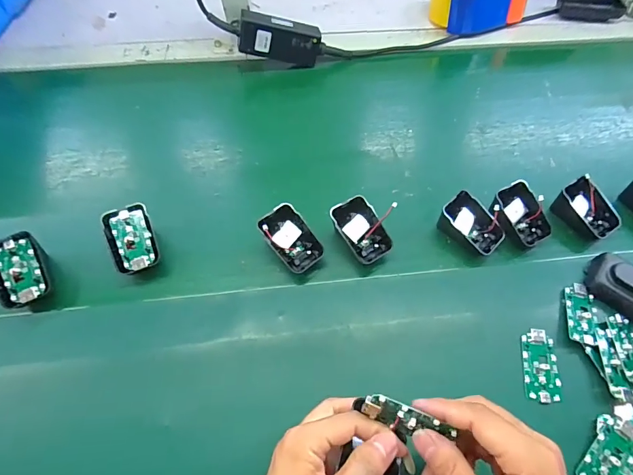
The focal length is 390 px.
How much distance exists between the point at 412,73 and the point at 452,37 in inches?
3.70

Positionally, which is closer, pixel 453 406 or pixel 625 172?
pixel 453 406

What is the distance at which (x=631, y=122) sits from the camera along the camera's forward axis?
52.1 centimetres

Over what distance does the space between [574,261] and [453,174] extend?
0.17 meters

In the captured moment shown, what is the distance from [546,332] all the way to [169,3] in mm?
817

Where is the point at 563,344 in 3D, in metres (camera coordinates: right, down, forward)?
(0.234, 0.102, 0.350)

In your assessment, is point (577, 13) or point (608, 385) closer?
point (608, 385)

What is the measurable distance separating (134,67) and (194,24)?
13.1 centimetres

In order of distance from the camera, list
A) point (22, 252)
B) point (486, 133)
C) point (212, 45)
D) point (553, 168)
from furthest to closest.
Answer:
point (212, 45)
point (486, 133)
point (553, 168)
point (22, 252)

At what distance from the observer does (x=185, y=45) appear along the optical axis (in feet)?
2.12

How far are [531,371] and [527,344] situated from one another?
0.02 m

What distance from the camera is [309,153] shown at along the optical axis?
2.441 ft

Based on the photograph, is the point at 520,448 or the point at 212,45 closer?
the point at 520,448

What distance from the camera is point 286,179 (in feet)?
2.53

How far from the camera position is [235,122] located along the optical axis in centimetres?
72.8

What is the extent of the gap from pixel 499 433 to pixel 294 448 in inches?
4.93

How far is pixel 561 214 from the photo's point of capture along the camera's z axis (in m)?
0.44

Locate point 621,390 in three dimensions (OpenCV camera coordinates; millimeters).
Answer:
(268, 135, 320)

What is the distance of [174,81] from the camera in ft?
2.26

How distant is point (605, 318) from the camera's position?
355mm

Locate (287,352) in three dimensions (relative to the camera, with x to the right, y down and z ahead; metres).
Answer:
(-0.026, 0.106, 0.364)

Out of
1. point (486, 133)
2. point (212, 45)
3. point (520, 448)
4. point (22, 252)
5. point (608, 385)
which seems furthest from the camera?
point (212, 45)

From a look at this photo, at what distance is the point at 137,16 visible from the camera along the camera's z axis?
0.72 metres
